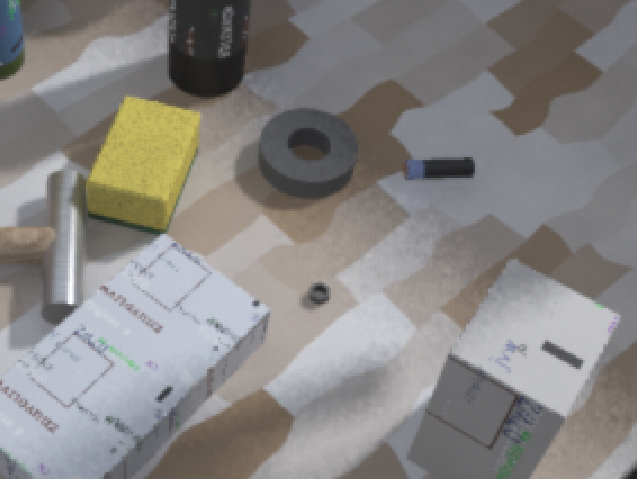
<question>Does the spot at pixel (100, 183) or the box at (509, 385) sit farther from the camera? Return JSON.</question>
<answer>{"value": "spot at pixel (100, 183)"}</answer>
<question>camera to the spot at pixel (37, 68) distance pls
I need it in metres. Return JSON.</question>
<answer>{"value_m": 0.852}</answer>
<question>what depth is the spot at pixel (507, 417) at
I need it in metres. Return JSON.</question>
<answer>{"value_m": 0.604}</answer>
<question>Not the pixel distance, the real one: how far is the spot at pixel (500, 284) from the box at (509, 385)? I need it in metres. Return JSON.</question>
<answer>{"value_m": 0.063}</answer>
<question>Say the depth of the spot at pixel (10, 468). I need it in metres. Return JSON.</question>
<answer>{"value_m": 0.631}</answer>
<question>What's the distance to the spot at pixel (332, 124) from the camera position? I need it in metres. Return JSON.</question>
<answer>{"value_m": 0.827}</answer>
